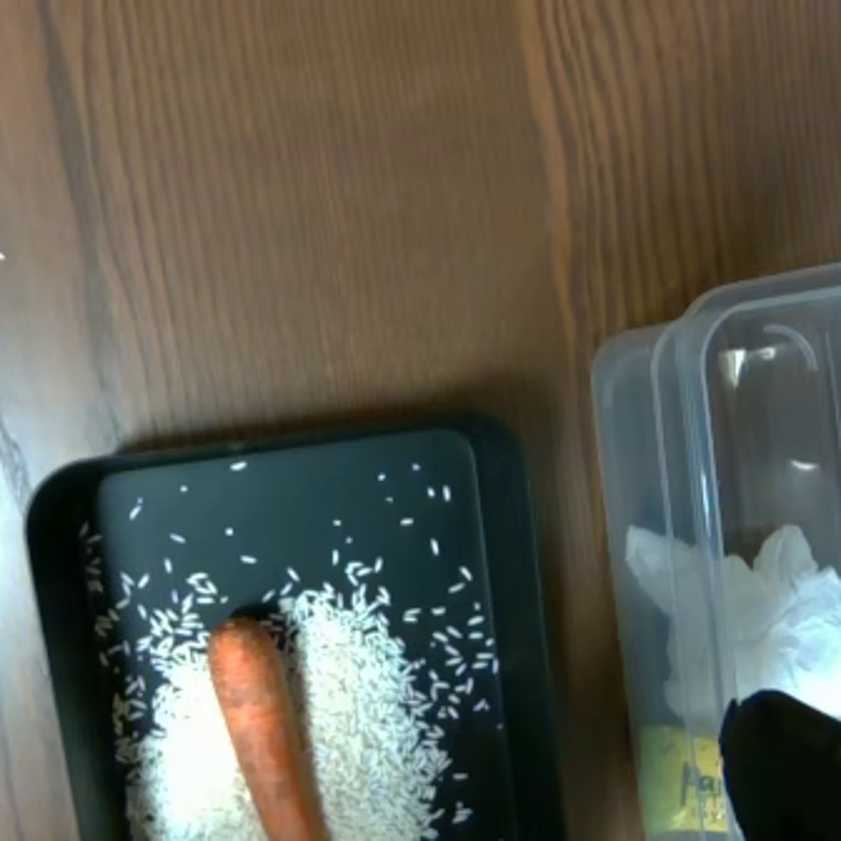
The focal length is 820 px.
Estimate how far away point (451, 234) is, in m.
0.34
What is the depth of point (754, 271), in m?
0.36
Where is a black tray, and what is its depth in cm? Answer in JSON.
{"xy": [274, 491], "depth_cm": 33.7}
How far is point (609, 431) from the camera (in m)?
0.35
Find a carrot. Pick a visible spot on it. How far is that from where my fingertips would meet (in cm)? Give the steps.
Where the fingertips would meet: at (335, 739), depth ≈ 9.5 cm
Carrot: at (246, 672), depth ≈ 31.8 cm
Ahead = object depth - fingertip depth = 31.8 - 9.5 = 22.3 cm
Right of the fingertips ≈ -3.7 cm
Down from the fingertips ≈ 5.2 cm
Distance = sqrt(ahead^2 + right^2 + down^2) = sqrt(22.3^2 + (-3.7)^2 + 5.2^2) = 23.2 cm
